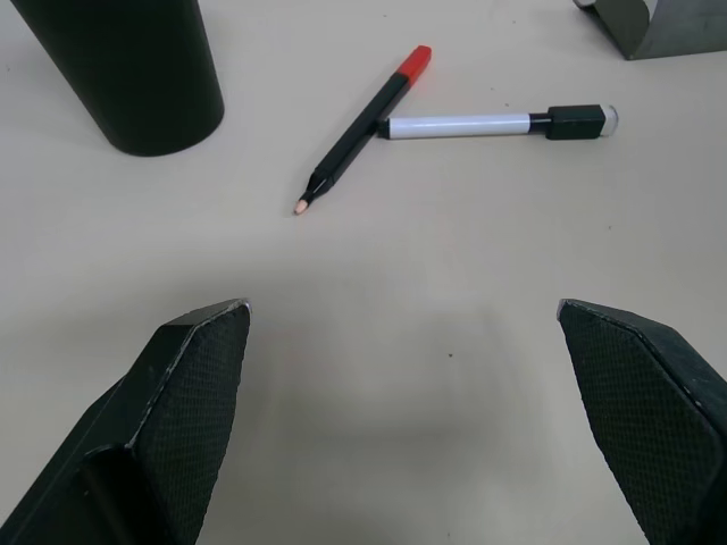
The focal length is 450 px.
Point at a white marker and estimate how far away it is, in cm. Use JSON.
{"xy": [563, 122], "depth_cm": 19.9}
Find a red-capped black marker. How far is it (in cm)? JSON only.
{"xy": [361, 130], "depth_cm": 20.4}
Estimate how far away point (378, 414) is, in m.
0.129
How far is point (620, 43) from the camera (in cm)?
24.9
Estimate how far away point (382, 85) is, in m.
0.236
